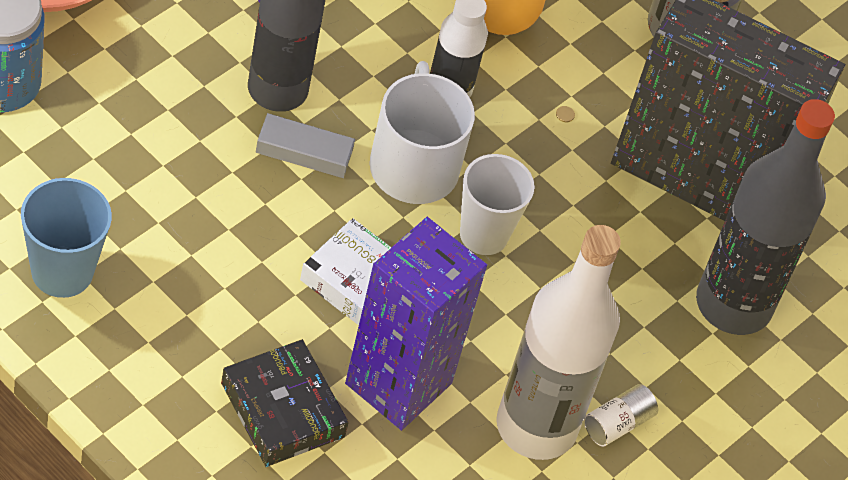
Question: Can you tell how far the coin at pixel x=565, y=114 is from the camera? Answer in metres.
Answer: about 2.73 m

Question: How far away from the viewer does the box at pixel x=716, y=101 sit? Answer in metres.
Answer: about 2.57 m

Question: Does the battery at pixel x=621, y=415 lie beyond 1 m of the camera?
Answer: yes

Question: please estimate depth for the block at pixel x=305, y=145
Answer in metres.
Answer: about 2.64 m

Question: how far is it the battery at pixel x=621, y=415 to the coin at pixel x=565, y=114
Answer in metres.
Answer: about 0.36 m

